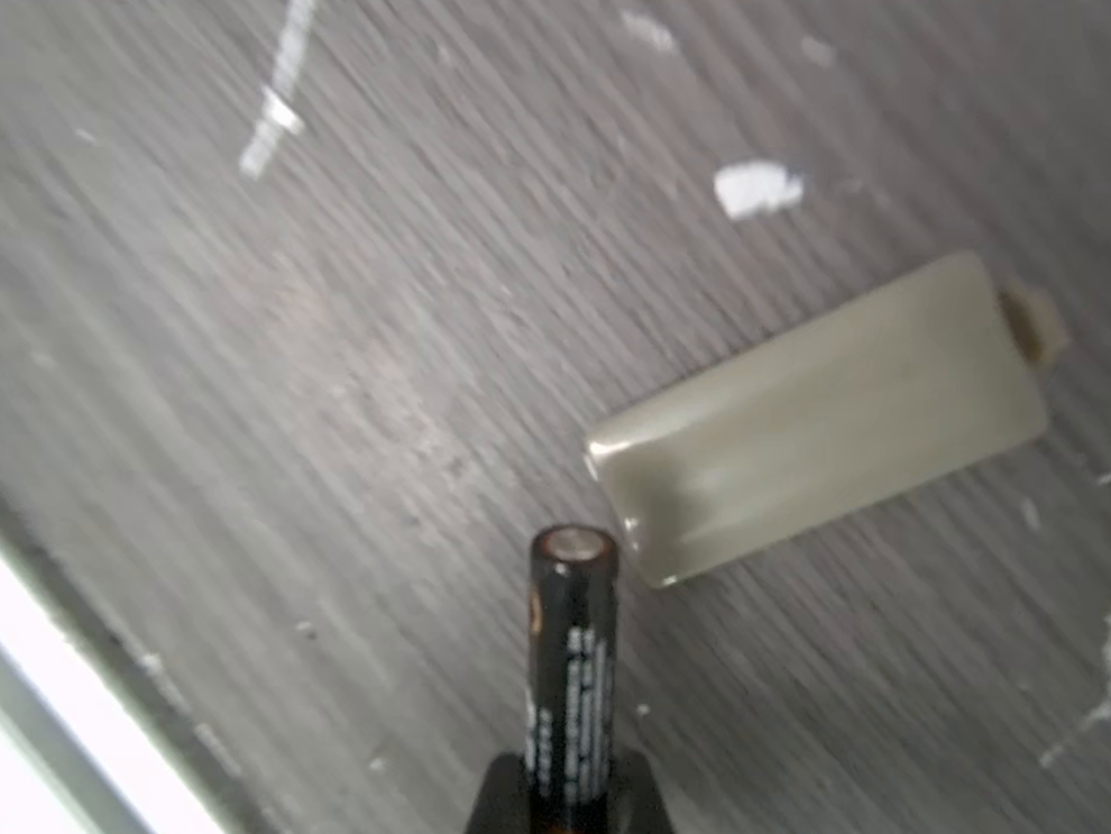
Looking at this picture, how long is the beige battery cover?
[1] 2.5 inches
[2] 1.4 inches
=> 1
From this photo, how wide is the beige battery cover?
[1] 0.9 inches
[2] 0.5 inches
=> 1
